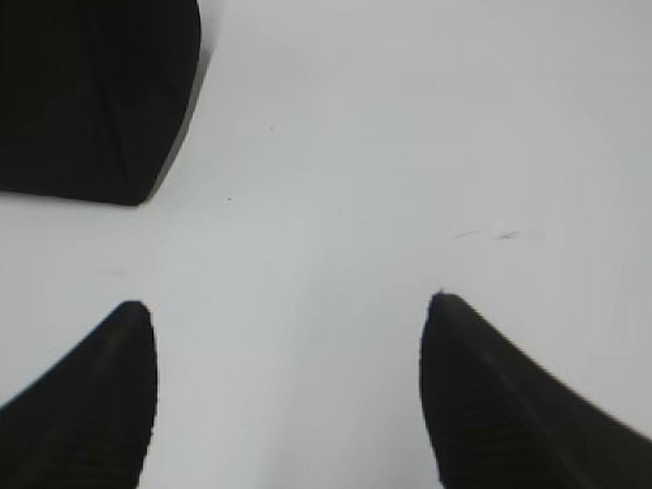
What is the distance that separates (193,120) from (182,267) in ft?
0.403

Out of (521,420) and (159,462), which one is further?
(159,462)

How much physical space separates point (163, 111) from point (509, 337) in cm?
25.3

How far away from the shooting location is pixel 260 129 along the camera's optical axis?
0.453 metres

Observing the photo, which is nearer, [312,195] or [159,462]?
[159,462]

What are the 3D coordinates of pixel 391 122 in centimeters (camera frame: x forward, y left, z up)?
(46.1, -4.7, 8.8)

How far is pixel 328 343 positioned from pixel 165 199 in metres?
0.146

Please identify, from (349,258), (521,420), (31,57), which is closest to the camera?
(521,420)

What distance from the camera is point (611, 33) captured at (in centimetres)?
52.4

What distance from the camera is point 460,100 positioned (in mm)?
476

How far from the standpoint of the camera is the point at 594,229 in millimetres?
419

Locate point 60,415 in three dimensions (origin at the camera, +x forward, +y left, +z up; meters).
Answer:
(0.079, 0.033, -0.021)

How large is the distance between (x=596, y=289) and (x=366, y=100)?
20.3 cm

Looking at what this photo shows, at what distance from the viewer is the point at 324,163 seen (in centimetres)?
43.9

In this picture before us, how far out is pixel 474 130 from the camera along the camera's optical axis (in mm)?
461

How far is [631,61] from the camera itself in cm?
50.7

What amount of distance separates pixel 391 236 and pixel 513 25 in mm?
236

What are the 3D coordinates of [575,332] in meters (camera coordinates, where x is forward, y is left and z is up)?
(0.379, -0.144, -0.050)

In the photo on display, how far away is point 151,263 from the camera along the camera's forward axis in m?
0.390

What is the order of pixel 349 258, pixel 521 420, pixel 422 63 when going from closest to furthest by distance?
1. pixel 521 420
2. pixel 349 258
3. pixel 422 63

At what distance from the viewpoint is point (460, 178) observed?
436mm

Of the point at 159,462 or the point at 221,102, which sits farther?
the point at 221,102

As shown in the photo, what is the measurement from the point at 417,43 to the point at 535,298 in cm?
23.2
